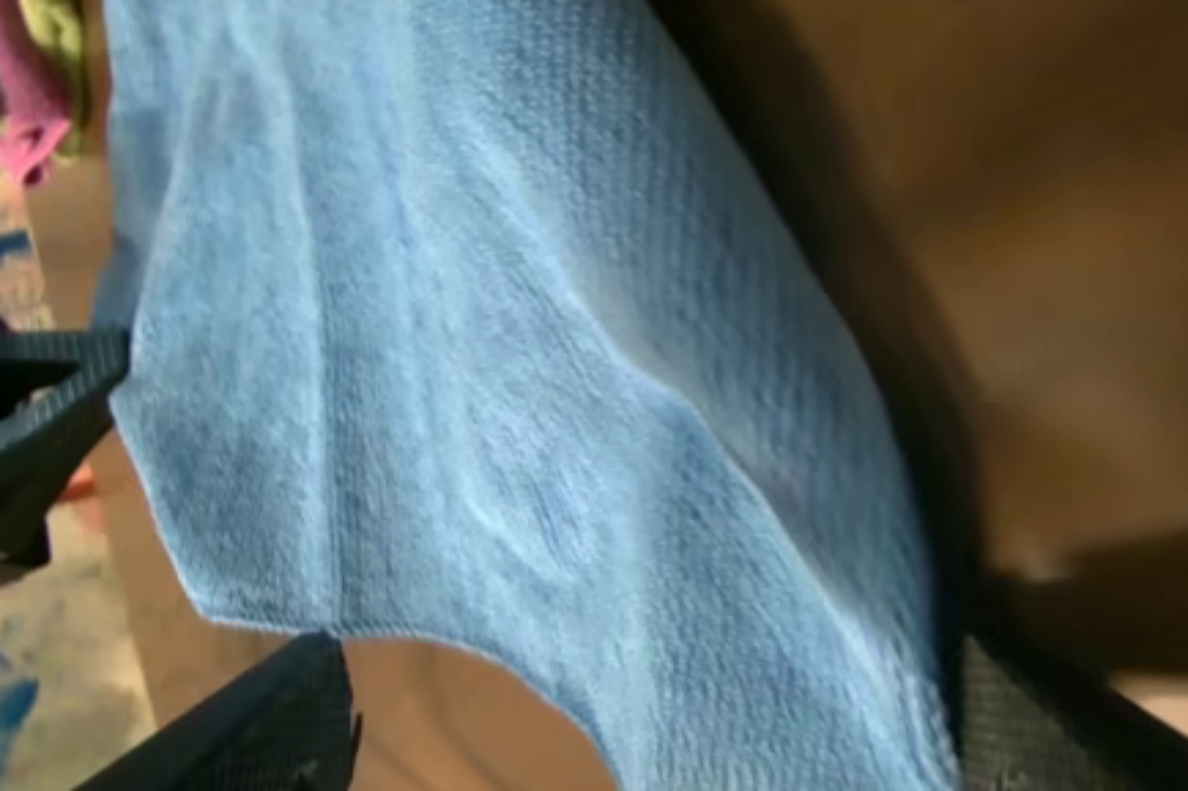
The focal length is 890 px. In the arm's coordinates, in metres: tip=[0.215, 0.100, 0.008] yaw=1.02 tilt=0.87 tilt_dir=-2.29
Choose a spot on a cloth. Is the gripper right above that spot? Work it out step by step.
Cloth: at (499, 411)
Where the gripper would land: (788, 610)
Offset right in the image ≈ -0.059 m
Offset up in the image ≈ 0.011 m
Image right, in the arm's axes = (cos(yaw), sin(yaw)) = (cos(1.02), sin(1.02)) = (0.523, 0.852)
Image up, in the arm's axes = (-sin(yaw), cos(yaw)) = (-0.852, 0.523)
Move = offset right × image right + offset up × image up = -0.059 × (0.523, 0.852) + 0.011 × (-0.852, 0.523) = (-0.040, -0.045) m
New position = tip + move = (0.215, 0.100) + (-0.040, -0.045) = (0.175, 0.055) m
Length of the move = √((-0.040)² + (-0.045)²) = 0.060 m
Lined up (within 0.02 m)? 0.060 ≥ 0.02, so no
